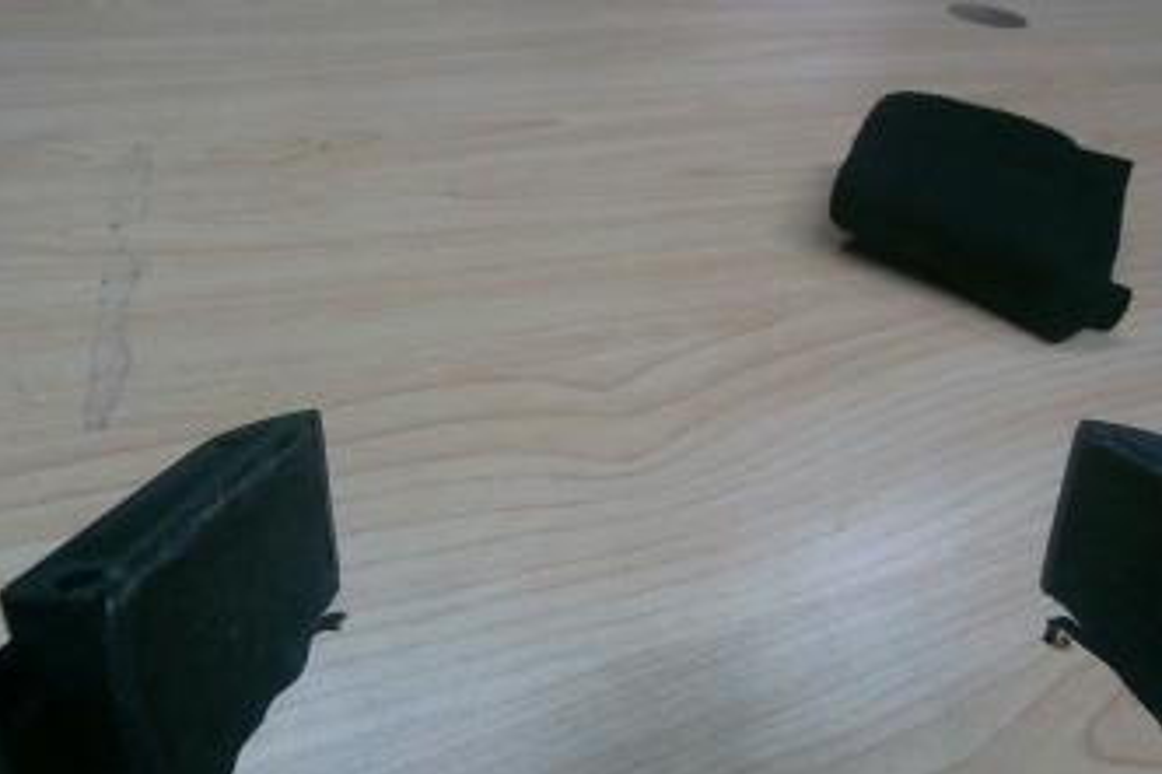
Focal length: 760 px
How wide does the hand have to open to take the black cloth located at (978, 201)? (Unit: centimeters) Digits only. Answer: 8.8
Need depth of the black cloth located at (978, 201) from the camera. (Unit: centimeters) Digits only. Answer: 23.4
